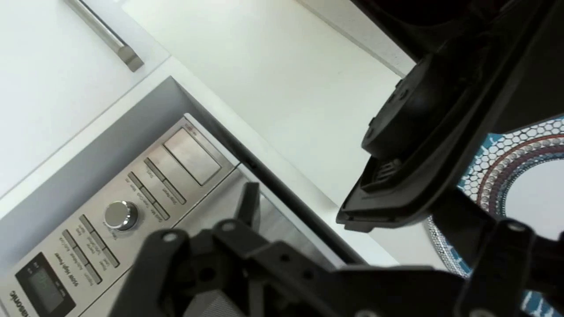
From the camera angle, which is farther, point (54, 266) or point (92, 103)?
point (92, 103)

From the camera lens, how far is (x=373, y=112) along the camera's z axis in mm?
747

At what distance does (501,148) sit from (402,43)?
381 mm

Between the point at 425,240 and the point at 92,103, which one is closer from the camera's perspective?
the point at 92,103

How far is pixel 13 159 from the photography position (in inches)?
13.34

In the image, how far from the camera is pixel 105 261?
311 millimetres

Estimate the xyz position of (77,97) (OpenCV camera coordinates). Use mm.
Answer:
(-229, -69, 359)

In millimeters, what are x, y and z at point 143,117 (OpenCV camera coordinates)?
(-160, -48, 370)

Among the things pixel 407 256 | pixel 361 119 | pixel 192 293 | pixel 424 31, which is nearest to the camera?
pixel 192 293

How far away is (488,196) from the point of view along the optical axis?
0.58 m

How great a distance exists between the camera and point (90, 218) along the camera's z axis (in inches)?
12.90

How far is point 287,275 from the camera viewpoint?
0.08 m

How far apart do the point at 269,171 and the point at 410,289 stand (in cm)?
24.1

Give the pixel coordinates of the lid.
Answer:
(410,193)

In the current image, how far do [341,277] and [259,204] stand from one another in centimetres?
7.0

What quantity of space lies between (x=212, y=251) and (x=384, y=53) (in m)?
0.77

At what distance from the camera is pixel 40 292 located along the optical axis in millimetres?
309

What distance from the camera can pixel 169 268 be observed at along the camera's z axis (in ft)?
0.30
